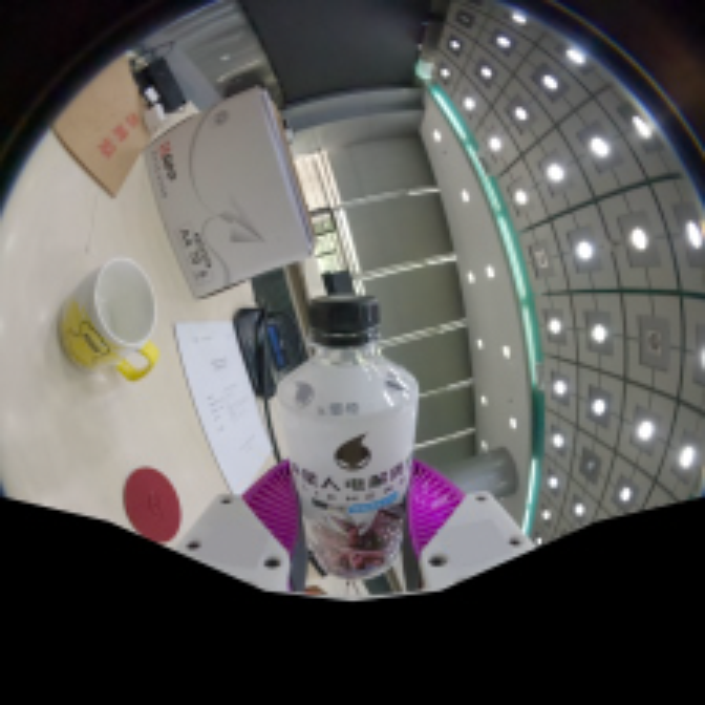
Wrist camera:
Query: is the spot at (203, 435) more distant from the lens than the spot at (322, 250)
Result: no
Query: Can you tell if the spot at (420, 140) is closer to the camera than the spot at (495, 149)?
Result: no
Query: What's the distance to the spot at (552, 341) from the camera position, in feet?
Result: 8.2
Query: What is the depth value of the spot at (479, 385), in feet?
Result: 16.8
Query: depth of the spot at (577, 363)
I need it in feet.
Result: 6.8
